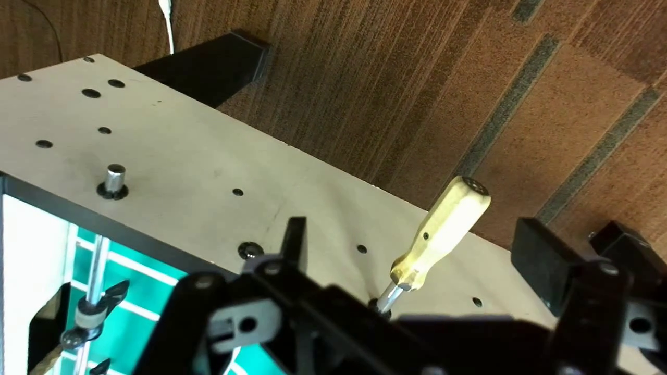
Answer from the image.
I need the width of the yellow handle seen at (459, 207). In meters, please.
0.035
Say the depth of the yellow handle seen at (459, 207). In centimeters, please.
32.5
